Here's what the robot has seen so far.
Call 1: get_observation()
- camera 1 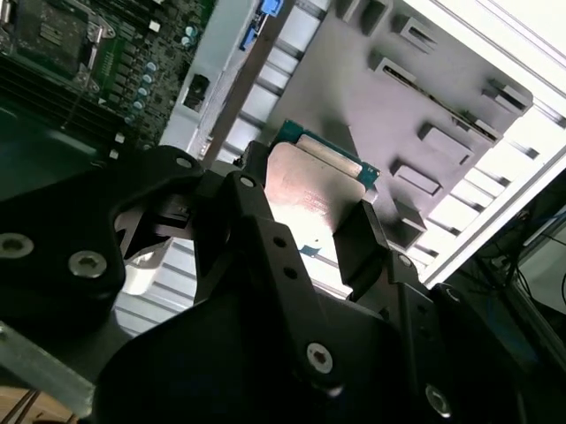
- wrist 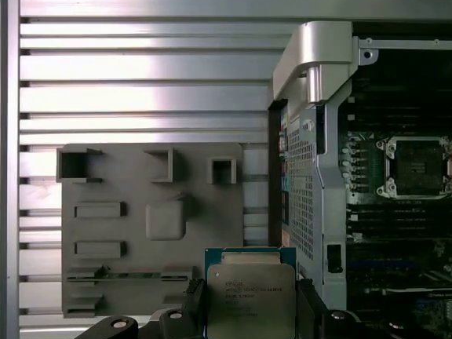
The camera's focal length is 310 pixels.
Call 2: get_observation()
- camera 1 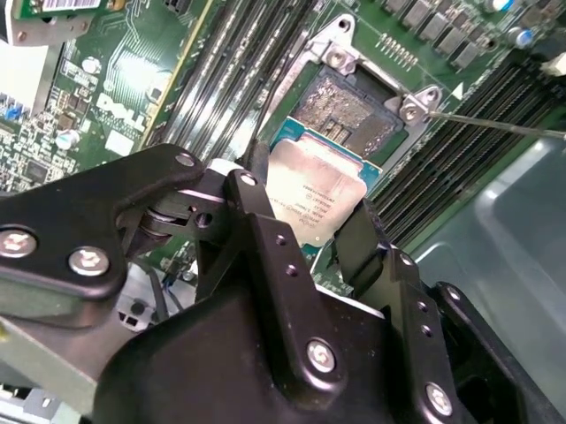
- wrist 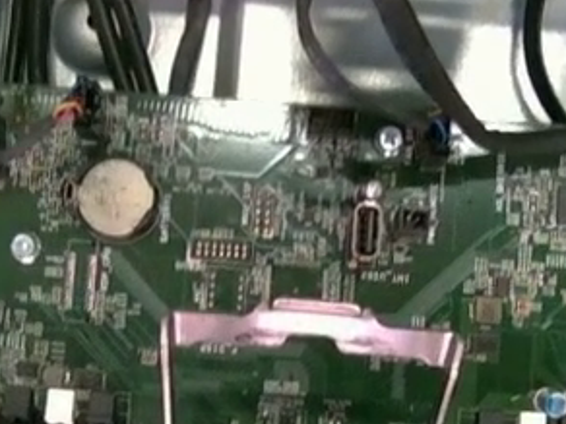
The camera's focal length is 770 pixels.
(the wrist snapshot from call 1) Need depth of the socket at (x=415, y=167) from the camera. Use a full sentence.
The photo places the socket at (x=415, y=167) at a depth of 14.6 in.
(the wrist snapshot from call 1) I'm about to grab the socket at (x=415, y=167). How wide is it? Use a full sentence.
The real-world width of the socket at (x=415, y=167) is close to 2.3 in.
